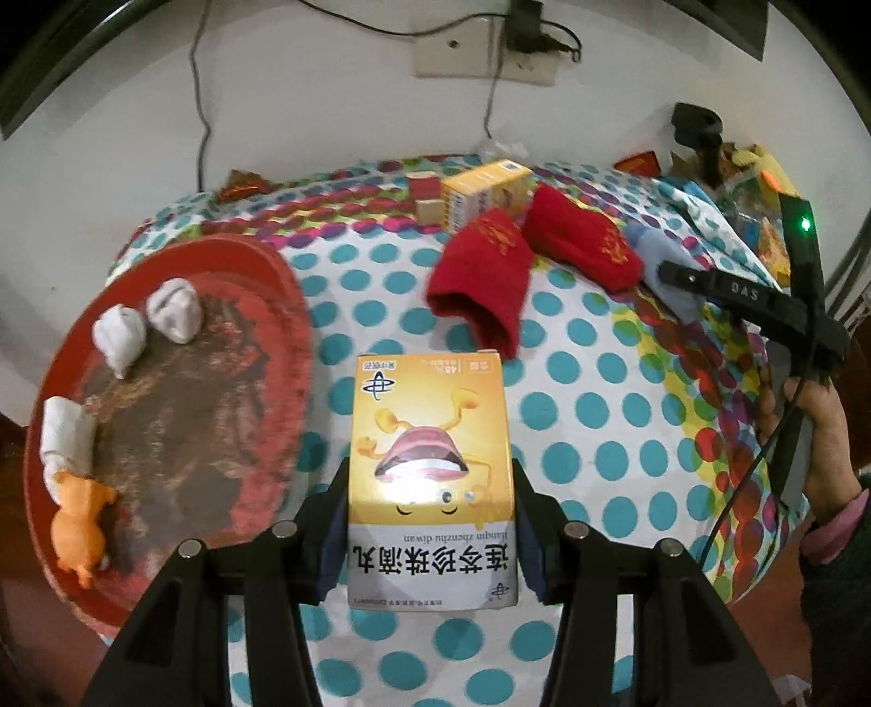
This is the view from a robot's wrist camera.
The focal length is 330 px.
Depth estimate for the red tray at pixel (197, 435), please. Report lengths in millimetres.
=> It's roughly 179 millimetres from the lens.
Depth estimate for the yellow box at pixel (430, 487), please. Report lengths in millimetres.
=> It's roughly 95 millimetres from the lens.
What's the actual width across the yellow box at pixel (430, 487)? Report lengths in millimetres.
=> Best guess: 49 millimetres.
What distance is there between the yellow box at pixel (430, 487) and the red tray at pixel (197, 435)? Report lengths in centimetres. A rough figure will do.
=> approx 17 centimetres
